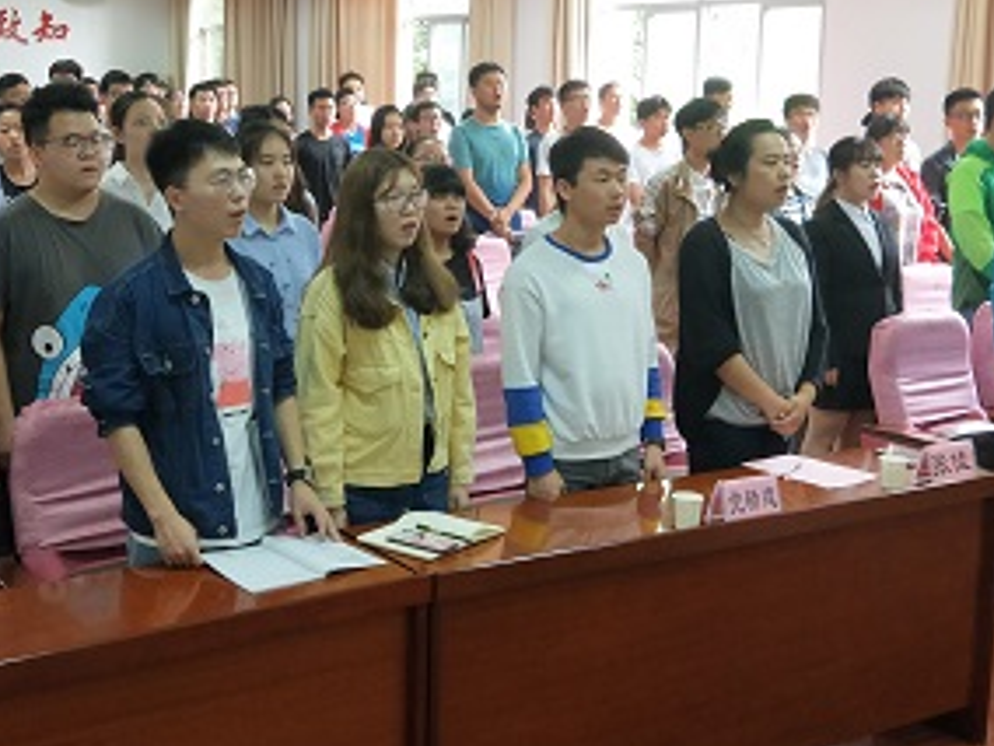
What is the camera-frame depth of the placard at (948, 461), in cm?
326.4
